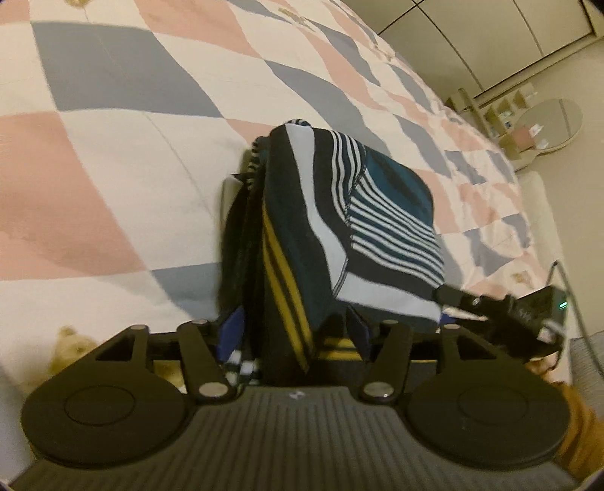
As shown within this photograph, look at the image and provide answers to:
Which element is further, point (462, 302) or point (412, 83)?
point (412, 83)

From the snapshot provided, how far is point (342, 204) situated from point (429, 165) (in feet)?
1.297

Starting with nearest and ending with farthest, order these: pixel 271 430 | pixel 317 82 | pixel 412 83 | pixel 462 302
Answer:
pixel 271 430, pixel 462 302, pixel 317 82, pixel 412 83

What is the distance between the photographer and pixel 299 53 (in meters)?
0.338

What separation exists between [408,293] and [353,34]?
63.0 cm

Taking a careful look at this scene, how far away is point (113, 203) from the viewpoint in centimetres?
14.9

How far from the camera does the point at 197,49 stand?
22.5 centimetres

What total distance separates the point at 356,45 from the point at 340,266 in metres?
0.583

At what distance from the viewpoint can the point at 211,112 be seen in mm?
214

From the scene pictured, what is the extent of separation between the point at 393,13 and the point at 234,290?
74.64 inches

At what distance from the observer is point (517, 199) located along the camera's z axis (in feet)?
2.398

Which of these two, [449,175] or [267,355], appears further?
[449,175]

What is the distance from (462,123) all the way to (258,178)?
95.9cm

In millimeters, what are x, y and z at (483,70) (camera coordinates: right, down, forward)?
(1315, -1215, 1403)

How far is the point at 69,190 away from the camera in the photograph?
13.1 cm

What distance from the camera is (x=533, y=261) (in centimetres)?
56.7

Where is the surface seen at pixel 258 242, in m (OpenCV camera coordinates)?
(-0.025, 0.001, 0.178)

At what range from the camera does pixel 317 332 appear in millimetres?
152

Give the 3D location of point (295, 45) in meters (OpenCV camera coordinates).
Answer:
(-0.005, -0.286, 0.340)

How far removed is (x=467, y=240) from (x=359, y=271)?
1.507ft

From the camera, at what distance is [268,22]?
32.0 centimetres

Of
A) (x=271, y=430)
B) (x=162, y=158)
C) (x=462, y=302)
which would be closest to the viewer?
(x=271, y=430)

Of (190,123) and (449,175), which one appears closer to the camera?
(190,123)
